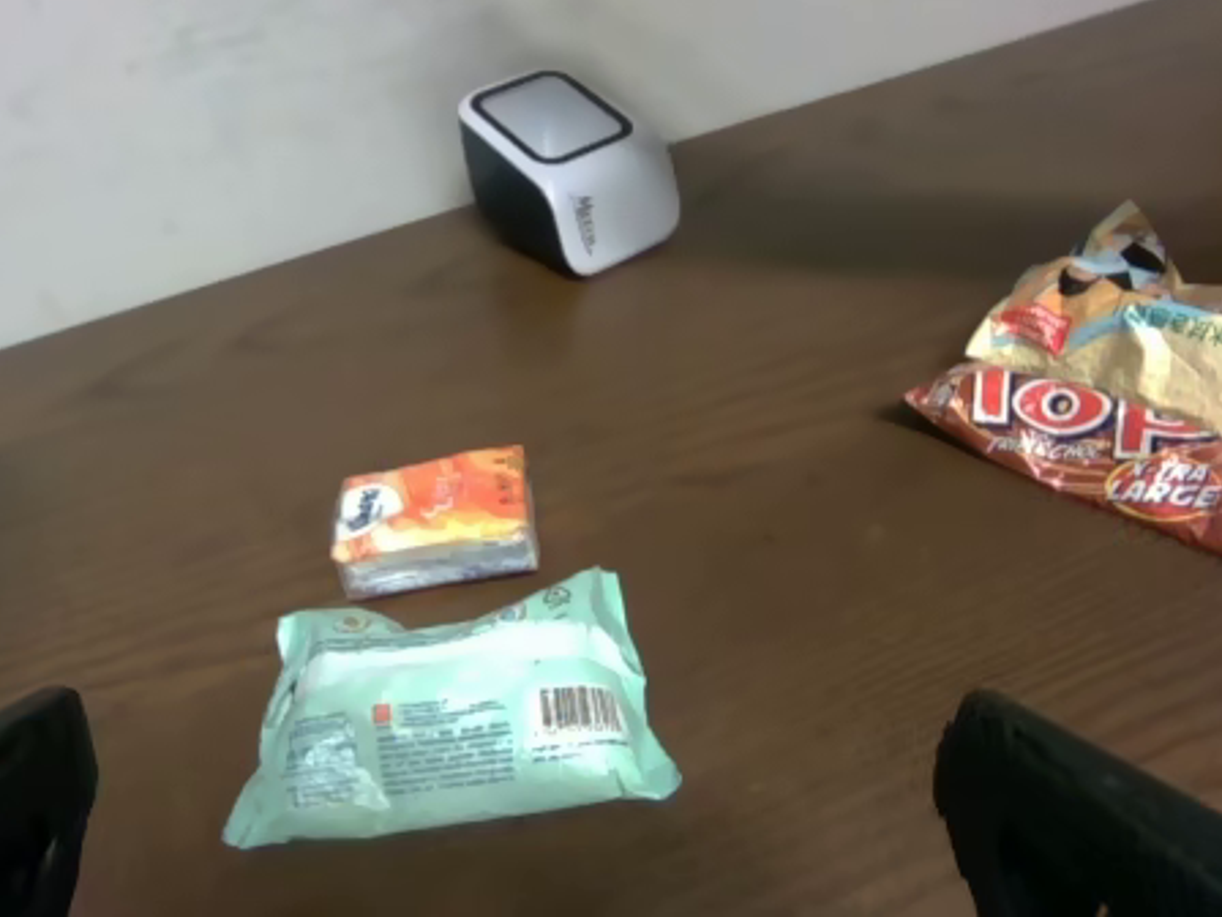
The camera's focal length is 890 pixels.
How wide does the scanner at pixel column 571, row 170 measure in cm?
12.5 cm
